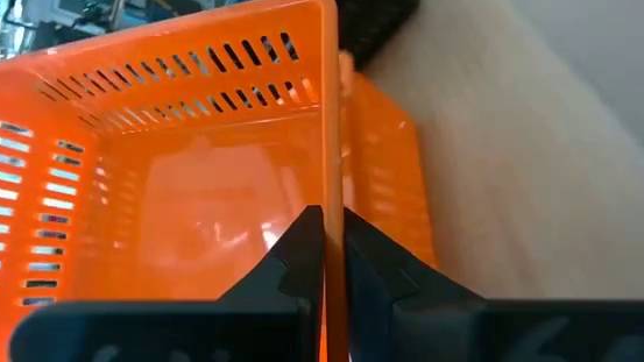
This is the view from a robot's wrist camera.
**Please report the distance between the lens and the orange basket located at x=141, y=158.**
around 210 millimetres

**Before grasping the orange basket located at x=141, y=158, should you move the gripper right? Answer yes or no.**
no

